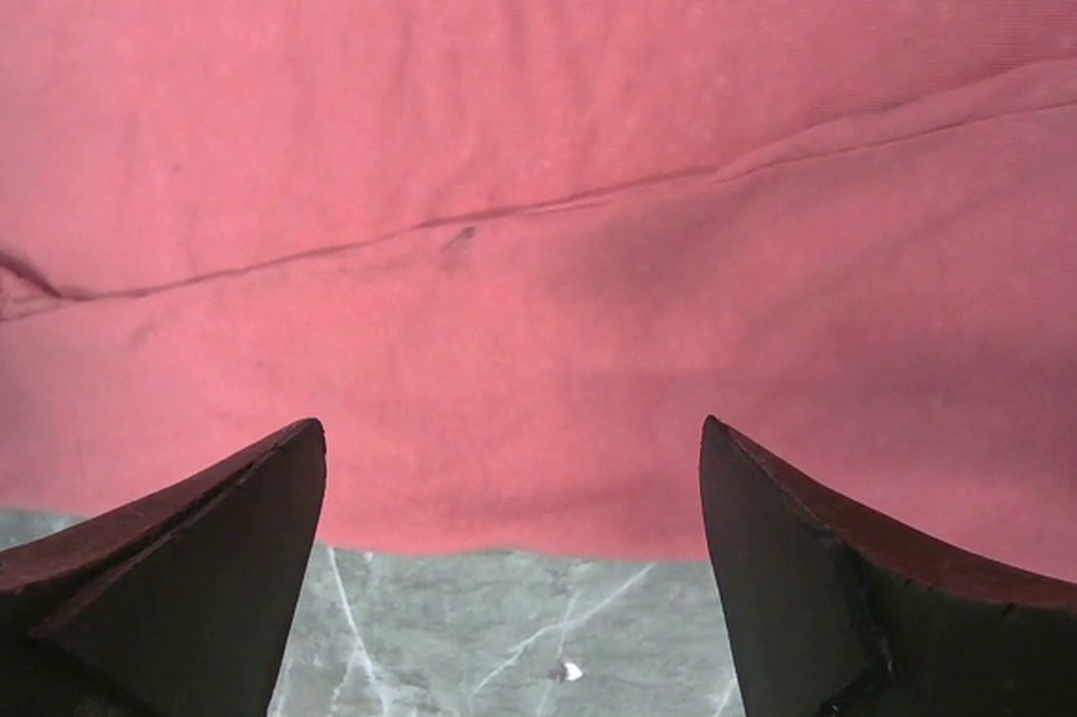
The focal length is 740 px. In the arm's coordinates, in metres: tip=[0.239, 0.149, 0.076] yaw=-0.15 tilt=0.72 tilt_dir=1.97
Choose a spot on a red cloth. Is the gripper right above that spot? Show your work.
Red cloth: pixel (509, 190)
Where the gripper would land: (616, 353)
Gap right in the image ≈ -0.033 m
Gap up in the image ≈ 0.045 m
Image right, in the arm's axes = (cos(yaw), sin(yaw)) = (cos(-0.15), sin(-0.15)) = (0.989, -0.149)
Image up, in the arm's axes = (-sin(yaw), cos(yaw)) = (0.149, 0.989)
Move = gap right · image right + gap up · image up = -0.033 · (0.989, -0.149) + 0.045 · (0.149, 0.989) = (-0.026, 0.049) m
New position = tip + move = (0.239, 0.149) + (-0.026, 0.049) = (0.213, 0.198) m
Length of the move = √((-0.026)² + 0.049²) = 0.055 m
Lined up (within 0.02 m)? 0.055 ≥ 0.02, so no
